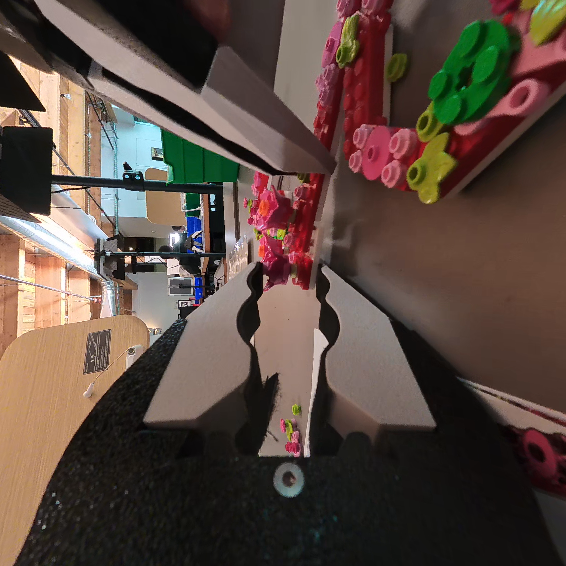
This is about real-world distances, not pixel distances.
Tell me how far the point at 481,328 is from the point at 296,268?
0.08 metres

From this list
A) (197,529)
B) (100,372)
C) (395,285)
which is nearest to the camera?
(197,529)

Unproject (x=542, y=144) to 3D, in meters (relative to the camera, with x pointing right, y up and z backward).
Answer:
(0.056, 0.030, -0.059)

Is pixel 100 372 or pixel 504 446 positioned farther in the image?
pixel 100 372

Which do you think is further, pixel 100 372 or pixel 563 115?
pixel 100 372

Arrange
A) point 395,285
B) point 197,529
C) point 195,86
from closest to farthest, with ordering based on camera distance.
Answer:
point 197,529, point 195,86, point 395,285

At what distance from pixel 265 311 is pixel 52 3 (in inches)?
9.59

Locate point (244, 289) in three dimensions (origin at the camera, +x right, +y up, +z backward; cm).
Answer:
(-1.6, -0.3, -11.0)

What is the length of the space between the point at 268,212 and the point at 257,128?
0.04 meters

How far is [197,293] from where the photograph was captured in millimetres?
3978

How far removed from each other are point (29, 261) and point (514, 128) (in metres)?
6.22

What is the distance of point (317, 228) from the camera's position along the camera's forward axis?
0.14 meters

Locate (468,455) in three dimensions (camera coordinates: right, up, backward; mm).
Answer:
(40, -37, -55)

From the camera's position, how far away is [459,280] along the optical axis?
7.7cm

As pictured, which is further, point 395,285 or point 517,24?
point 395,285

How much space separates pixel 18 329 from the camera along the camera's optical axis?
3.61 metres

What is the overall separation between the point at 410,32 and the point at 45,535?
0.16 m

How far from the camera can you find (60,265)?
494.7 centimetres

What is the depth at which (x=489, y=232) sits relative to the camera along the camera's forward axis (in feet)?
0.23

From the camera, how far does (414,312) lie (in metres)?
0.09

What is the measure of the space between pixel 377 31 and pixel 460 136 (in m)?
0.06

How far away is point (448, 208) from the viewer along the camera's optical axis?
8.1 cm

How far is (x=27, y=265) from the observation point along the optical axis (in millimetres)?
4475
